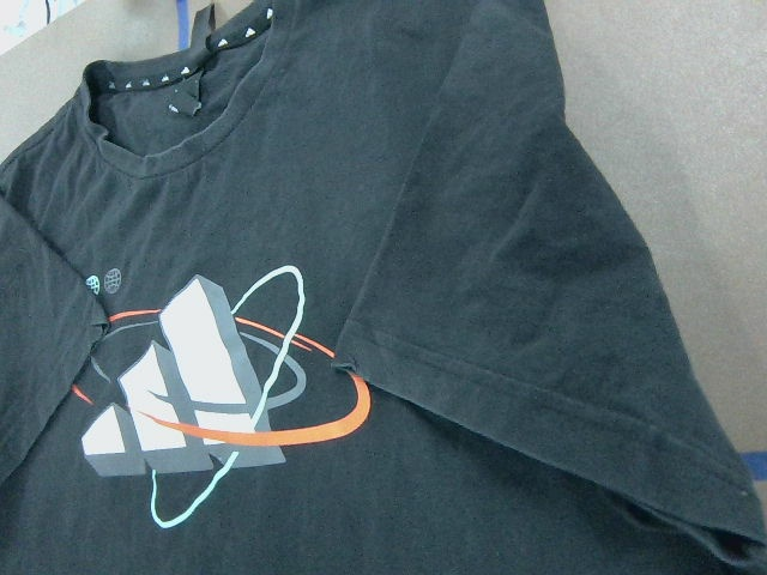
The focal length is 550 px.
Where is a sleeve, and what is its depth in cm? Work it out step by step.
Location: (512, 312)
Edge pixels: (386, 390), (655, 272)
Size in pixels = sqrt((655 - 386)**2 + (390 - 272)**2) = 294 px
True size ~ 12.5 cm
Depth = focal length * true size / size in pixels = 550 * 12.5 / 294 = 23.4 cm
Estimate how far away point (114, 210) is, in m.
0.391
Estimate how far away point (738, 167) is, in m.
0.219
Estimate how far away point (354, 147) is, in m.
0.306
